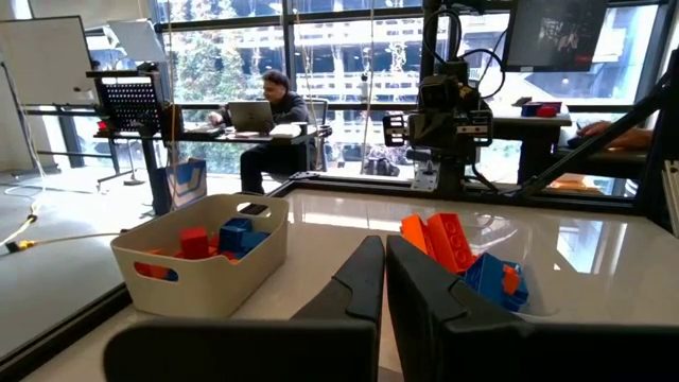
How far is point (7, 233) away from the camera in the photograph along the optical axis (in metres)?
2.641

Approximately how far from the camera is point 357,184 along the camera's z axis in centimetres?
82.3

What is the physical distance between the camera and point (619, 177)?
2.928ft

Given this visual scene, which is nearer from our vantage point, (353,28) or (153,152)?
(153,152)

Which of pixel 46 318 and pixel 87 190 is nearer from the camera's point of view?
pixel 46 318

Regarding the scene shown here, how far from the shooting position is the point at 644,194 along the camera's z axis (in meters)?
0.641

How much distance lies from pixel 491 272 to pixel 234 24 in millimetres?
3531

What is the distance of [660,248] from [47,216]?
12.893 feet

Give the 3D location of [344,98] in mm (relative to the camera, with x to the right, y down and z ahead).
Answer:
(16, -897, 3199)

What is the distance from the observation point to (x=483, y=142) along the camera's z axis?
1.801 ft

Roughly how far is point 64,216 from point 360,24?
3090 millimetres

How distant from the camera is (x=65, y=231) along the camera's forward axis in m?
2.684

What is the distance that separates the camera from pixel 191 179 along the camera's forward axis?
3.043 meters

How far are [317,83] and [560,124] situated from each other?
101.50 inches

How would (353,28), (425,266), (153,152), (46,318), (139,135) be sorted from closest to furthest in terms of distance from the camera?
(425,266) < (46,318) < (139,135) < (153,152) < (353,28)

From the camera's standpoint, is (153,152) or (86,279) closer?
(86,279)

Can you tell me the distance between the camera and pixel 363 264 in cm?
8.3

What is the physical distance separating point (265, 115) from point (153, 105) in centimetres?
73.2

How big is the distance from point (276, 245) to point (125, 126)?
7.980ft

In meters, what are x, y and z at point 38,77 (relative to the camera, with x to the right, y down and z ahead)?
(-3.010, -1.154, 3.368)

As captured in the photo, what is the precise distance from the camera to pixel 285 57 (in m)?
3.206

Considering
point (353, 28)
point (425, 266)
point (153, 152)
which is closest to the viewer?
point (425, 266)

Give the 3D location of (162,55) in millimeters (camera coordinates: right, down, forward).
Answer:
(-1683, -1300, 3189)
